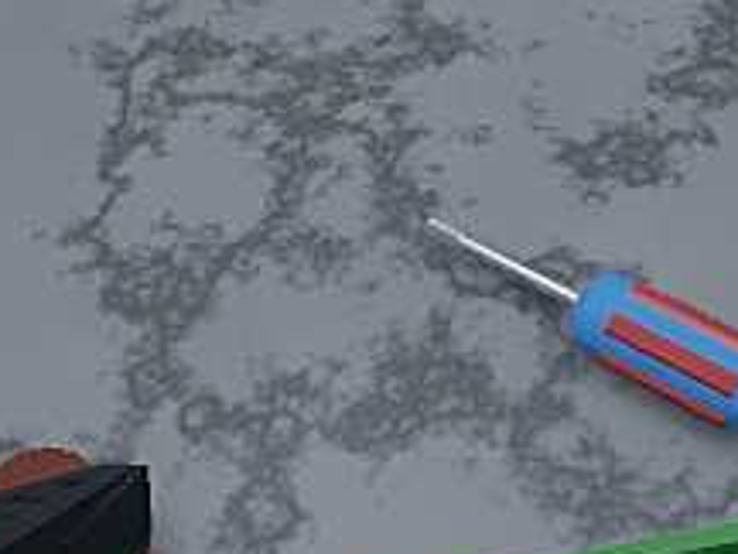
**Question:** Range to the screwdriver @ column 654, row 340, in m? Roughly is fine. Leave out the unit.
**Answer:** 0.20

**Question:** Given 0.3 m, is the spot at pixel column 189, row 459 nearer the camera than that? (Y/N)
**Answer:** Y.

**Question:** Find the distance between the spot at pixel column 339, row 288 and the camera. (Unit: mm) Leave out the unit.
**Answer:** 248

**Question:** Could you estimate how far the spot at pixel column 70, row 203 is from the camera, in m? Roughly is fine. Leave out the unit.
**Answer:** 0.28

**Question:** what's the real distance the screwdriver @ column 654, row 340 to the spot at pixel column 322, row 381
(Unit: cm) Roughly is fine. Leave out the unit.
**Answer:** 8

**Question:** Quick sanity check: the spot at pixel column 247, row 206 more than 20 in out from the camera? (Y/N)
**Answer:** N.

